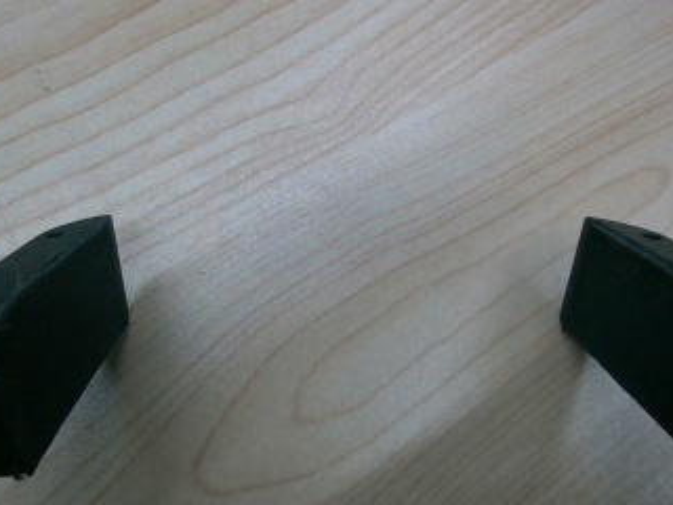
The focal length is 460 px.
the surface at (421, 417) depth from viewpoint - 3.7 inches
the surface at (329, 474) camera depth - 3.5 inches
the surface at (257, 255)–the surface at (329, 474) distance - 1.9 inches
viewer distance to the surface at (337, 59) - 4.9 inches
the surface at (257, 255) z-depth - 4.1 inches
estimated depth of the surface at (617, 415) - 3.8 inches
the surface at (230, 278) depth value - 4.0 inches
